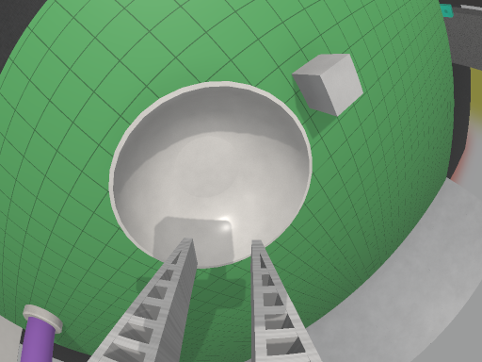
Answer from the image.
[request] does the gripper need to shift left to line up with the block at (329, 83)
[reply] No.
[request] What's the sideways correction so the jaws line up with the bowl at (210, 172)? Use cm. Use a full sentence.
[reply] The horizontal offset in the image from the tool tip to the bowl at (210, 172) is 2.2 cm to the left.
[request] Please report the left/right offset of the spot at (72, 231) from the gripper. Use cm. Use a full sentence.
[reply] In the left-right direction, the spot at (72, 231) is displaced from the claw by 17.4 cm to the left.
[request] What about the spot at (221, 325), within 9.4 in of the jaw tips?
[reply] No.
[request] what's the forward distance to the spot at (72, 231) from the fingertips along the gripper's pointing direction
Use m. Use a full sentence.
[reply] The forward distance from the fingertips along the approach axis to the spot at (72, 231) is 0.054 m.
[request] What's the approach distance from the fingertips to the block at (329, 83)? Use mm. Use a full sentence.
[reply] The approach-axis offset between the TCP and the block at (329, 83) is 97 mm.
